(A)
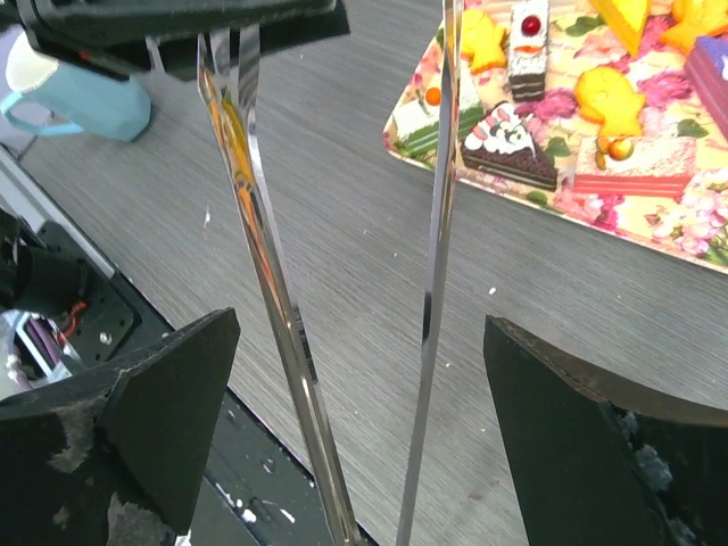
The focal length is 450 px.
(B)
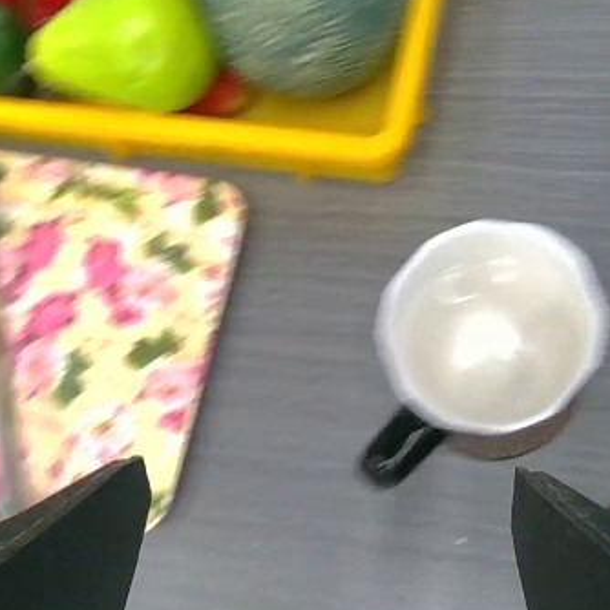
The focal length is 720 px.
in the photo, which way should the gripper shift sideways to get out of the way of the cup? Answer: left
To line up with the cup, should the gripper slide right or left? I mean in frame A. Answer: left
